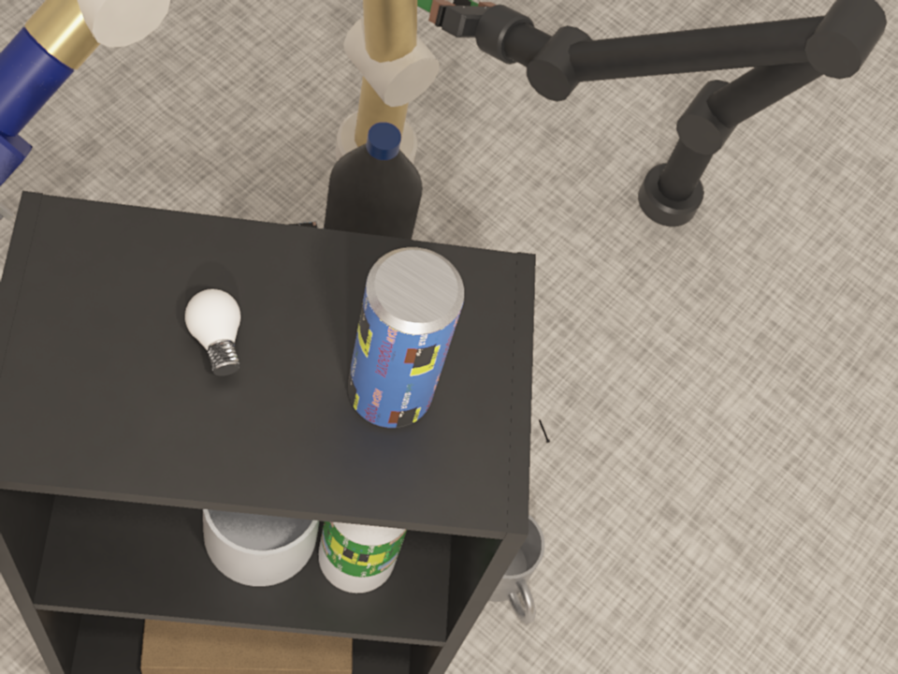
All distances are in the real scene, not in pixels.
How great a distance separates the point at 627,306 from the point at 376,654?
1.605 ft

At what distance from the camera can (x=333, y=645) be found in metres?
1.253

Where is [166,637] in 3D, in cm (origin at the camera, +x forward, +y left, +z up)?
(123.4, 25.9, -27.4)

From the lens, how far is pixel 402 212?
1244 mm

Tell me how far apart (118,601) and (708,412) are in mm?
709

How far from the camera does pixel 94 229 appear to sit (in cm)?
86.1

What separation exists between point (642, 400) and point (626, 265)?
16.9cm

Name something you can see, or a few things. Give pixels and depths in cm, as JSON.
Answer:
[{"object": "can", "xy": [403, 335], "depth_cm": 71.6}]

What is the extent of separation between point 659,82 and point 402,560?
83.6cm

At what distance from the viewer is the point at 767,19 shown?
174.4cm

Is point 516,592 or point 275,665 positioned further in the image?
point 516,592

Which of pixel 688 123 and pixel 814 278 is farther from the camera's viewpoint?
pixel 814 278

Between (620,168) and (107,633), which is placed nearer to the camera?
(107,633)

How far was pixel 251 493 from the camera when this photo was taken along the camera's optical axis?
79.6 cm

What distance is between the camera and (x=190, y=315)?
0.815 m

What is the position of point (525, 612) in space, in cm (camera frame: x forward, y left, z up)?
(130.3, -7.4, -26.6)

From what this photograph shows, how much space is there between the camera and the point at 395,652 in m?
1.286

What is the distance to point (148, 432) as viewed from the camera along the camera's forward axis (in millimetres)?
804
